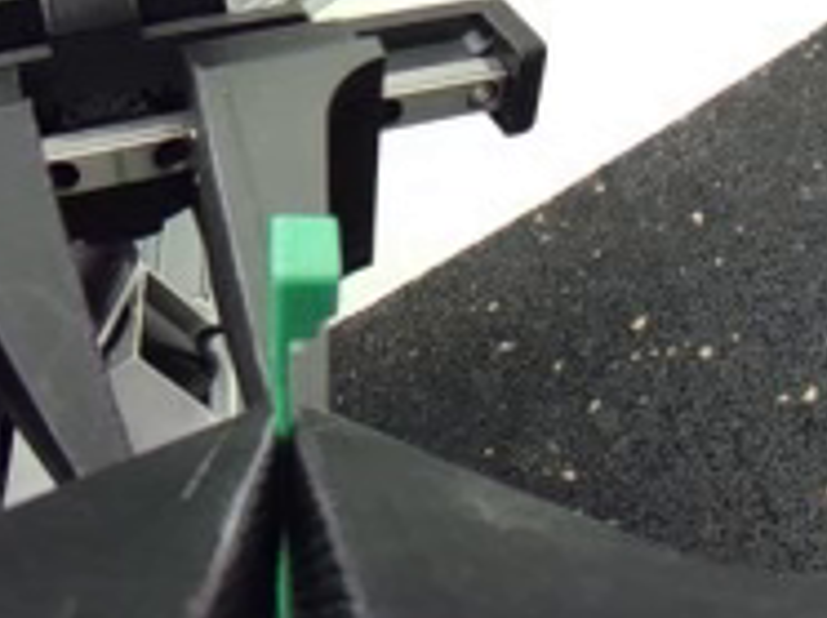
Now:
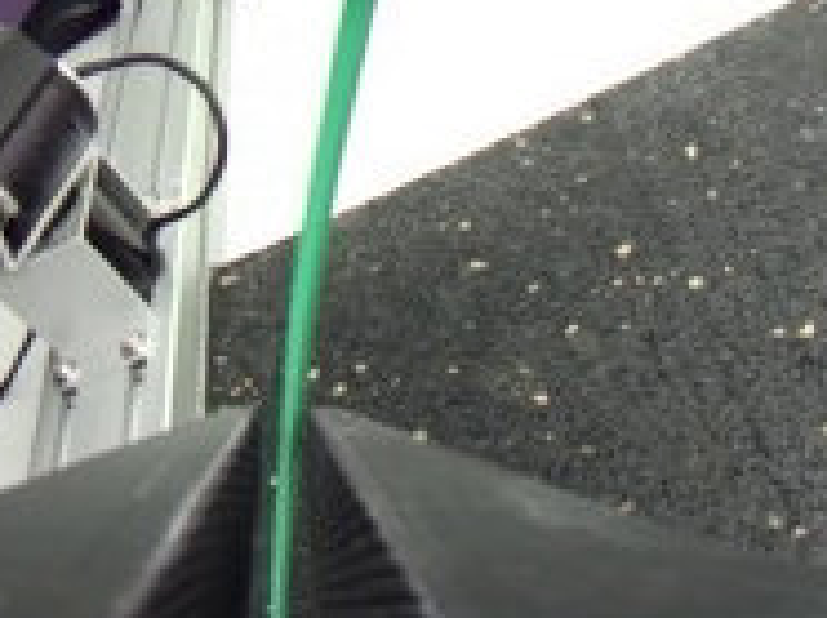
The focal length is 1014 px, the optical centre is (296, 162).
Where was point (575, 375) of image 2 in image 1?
[599, 450]
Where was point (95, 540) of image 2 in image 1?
on the gripper
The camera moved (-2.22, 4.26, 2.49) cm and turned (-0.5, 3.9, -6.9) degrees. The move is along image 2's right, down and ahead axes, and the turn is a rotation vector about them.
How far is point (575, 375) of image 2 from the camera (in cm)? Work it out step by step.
Match in image 1: (599, 450)
Lens distortion: too large to triangulate
Depth: about 34.6 cm
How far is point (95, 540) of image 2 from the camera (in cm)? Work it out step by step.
Match in image 1: it moves with the camera, so can't triangulate
Depth: about 5.8 cm
